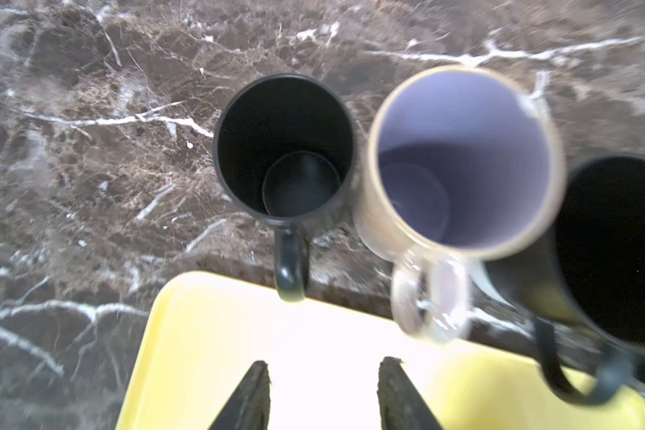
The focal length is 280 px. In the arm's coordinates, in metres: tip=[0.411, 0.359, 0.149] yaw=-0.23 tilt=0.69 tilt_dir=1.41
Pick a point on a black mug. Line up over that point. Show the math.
Black mug: at (285, 150)
Spot straight below the gripper: (330, 320)
Offset right in the picture ≈ -0.037 m
Offset up in the picture ≈ 0.130 m
Picture right, in the arm's axes = (cos(yaw), sin(yaw)) = (cos(-0.23), sin(-0.23)) = (0.974, -0.228)
Picture up, in the arm's axes = (-sin(yaw), cos(yaw)) = (0.228, 0.974)
Move = offset right × picture right + offset up × picture up = -0.037 × (0.974, -0.228) + 0.130 × (0.228, 0.974) = (-0.006, 0.135) m
New position = tip + move = (0.411, 0.359) + (-0.006, 0.135) = (0.405, 0.494) m
Distance to move = √((-0.006)² + 0.135²) = 0.135 m
Lined up already (within 0.02 m)? 0.135 ≥ 0.02, so no
